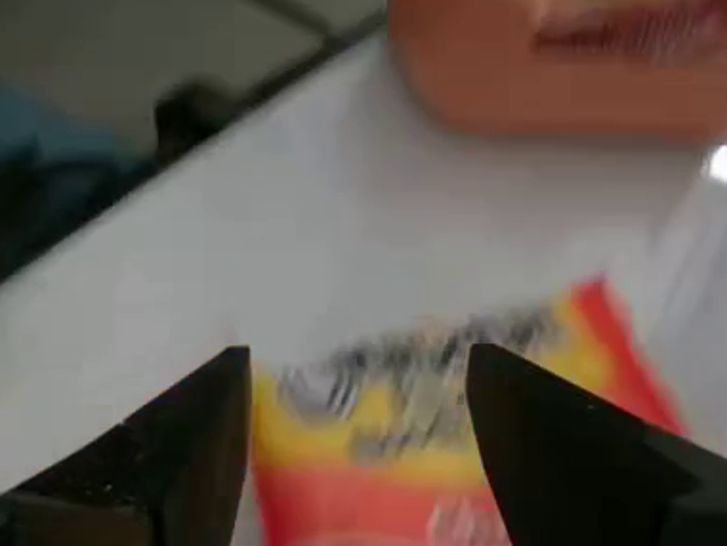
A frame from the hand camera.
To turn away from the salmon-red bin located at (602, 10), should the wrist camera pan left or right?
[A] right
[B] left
B
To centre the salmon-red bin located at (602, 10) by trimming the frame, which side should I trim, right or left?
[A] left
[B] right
A
